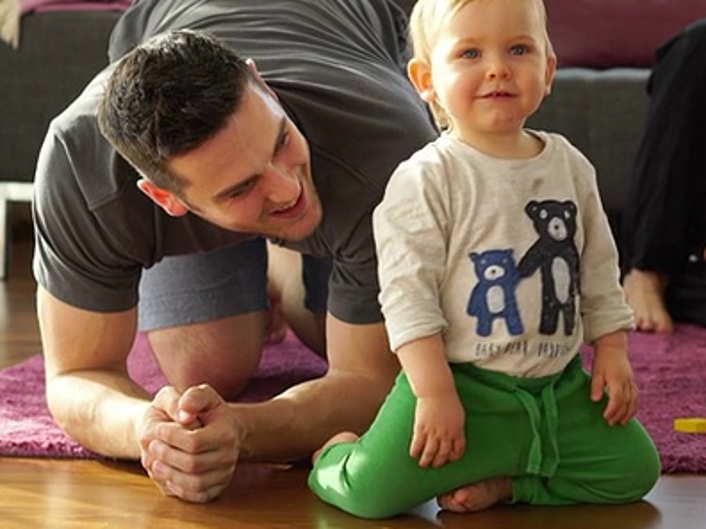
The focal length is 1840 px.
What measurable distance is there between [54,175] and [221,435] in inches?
14.2

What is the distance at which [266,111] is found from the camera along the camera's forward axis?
6.09ft

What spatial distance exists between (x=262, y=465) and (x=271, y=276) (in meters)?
0.73

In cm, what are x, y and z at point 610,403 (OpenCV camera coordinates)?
(26, 14, 188)

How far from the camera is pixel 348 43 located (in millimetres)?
2339

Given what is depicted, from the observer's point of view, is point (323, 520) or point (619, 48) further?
point (619, 48)

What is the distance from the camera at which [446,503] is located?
189 cm

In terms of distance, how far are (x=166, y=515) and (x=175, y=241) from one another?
345mm

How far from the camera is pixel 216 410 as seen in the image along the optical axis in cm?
191

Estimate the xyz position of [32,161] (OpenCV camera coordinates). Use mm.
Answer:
(-656, -212, 3809)

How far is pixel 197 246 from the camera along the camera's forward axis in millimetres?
2131

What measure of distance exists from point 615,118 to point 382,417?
5.99ft

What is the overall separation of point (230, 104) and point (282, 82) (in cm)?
24

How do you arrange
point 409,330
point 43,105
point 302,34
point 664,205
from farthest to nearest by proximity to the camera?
point 43,105 → point 664,205 → point 302,34 → point 409,330

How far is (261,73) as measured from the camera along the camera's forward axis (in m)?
2.10

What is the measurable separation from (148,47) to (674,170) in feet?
4.34

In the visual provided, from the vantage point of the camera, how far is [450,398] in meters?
1.81

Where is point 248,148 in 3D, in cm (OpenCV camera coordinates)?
(-10, -12, 184)

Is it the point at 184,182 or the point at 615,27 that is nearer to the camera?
the point at 184,182

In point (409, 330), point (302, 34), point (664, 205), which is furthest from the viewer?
point (664, 205)

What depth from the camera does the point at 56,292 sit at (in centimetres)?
208

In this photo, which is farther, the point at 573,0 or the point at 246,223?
the point at 573,0

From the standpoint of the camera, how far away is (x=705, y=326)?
2.97 m
